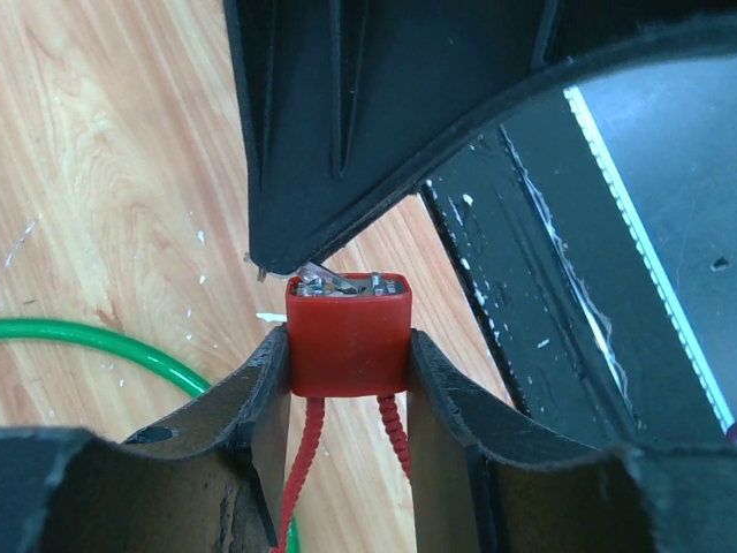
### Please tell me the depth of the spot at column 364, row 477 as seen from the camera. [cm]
29.4 cm.

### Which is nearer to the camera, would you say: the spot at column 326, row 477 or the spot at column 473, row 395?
The spot at column 473, row 395.

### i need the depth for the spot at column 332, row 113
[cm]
10.8 cm.

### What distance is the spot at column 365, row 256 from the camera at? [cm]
31.2 cm.

